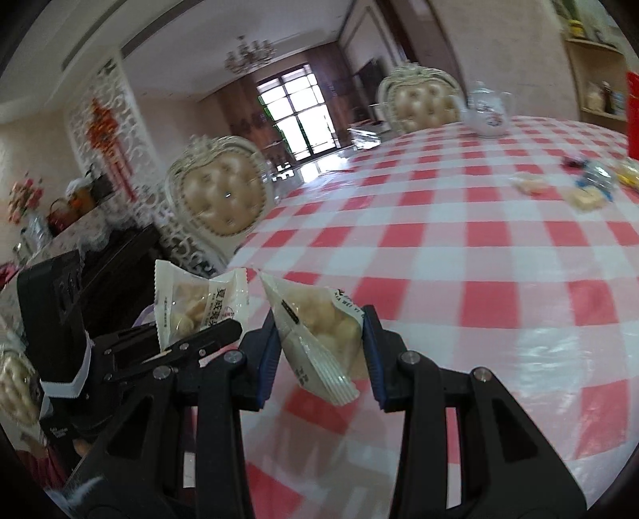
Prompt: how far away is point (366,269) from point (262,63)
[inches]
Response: Measured in 3D, the distance from point (262,63) to point (366,269) is 180.0 in.

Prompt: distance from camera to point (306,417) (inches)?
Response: Along the camera's viewing axis, point (306,417) is 6.1 in out.

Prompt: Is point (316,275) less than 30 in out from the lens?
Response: Yes

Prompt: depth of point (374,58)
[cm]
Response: Along the camera's viewing axis, point (374,58) is 283.6 cm out.

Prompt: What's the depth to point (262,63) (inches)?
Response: From the viewpoint of this photo, point (262,63) is 129.3 in away.

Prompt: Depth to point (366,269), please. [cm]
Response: In camera coordinates, point (366,269) has a depth of 27.9 cm.

